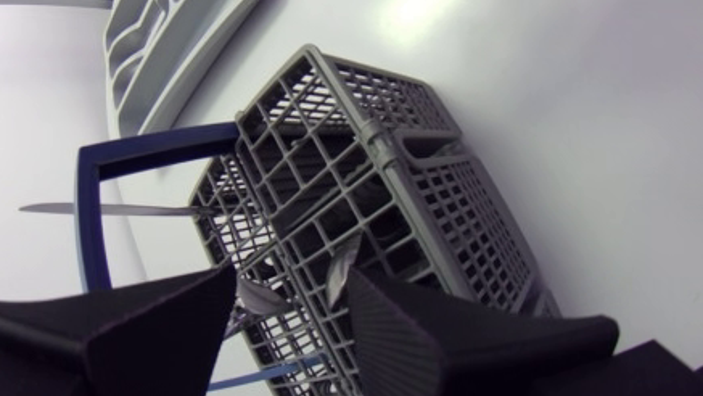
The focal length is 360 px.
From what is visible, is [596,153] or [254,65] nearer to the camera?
[596,153]

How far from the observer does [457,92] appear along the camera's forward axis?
0.760 ft

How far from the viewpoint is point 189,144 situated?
0.16m

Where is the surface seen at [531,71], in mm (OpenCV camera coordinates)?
(115, -76, 199)

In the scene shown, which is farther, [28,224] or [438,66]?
[28,224]

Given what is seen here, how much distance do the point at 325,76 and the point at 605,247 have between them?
0.19 metres

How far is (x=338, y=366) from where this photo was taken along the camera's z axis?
16.3 cm

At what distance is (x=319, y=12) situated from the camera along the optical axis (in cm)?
28.9

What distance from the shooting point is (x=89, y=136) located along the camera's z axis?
691 mm

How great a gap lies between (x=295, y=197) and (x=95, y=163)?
0.09 metres

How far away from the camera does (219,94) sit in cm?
39.2

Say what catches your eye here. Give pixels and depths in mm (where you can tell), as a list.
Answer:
- spoon (272, 300): 171 mm
- blue handle (115, 222)

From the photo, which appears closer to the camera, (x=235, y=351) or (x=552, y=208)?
(x=552, y=208)

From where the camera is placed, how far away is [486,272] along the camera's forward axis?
16.2cm

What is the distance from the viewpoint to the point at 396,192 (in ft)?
0.44

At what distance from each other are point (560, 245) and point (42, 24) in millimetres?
1273

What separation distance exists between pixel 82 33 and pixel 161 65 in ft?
2.40

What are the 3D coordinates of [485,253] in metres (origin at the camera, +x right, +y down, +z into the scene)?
(0.063, 0.026, 0.163)
